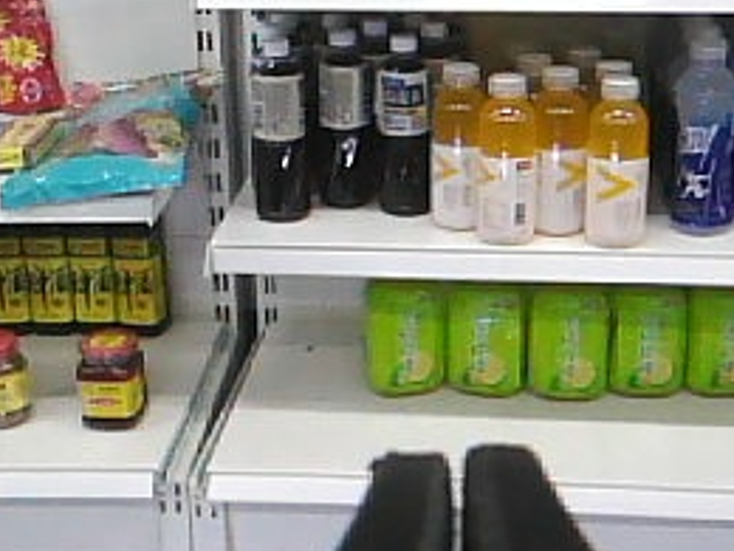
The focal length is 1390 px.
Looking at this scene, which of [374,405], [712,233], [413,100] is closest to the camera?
[712,233]

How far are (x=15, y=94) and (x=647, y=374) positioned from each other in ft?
2.92

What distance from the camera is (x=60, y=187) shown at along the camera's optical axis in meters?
1.56

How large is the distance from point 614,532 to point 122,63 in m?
0.89

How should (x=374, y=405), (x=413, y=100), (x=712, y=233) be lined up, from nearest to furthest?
1. (x=712, y=233)
2. (x=413, y=100)
3. (x=374, y=405)

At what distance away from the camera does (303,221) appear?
5.375 ft

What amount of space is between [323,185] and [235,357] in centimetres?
35.2

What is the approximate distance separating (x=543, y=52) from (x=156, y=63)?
0.53 meters

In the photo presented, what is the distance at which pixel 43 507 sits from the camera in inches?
65.21

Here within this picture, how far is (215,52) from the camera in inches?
70.96

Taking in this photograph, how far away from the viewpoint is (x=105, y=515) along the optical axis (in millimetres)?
1654

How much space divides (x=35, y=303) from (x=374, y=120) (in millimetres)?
561

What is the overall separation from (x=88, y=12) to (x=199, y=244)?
335 mm

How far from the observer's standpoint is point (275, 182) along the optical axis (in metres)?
1.62

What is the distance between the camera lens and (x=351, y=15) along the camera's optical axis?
162.4cm

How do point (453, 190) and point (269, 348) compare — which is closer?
point (453, 190)

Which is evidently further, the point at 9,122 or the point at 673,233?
the point at 9,122

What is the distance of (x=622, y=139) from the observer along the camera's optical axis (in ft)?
4.57

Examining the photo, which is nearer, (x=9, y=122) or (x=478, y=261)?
(x=478, y=261)

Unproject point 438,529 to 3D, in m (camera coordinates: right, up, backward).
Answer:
(0.005, -0.018, -0.102)

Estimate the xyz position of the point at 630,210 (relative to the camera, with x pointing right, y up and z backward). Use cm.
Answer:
(26.7, 6.6, -140.3)

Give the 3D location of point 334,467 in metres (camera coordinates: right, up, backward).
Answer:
(-0.037, -0.222, -1.637)

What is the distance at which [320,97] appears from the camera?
5.312ft
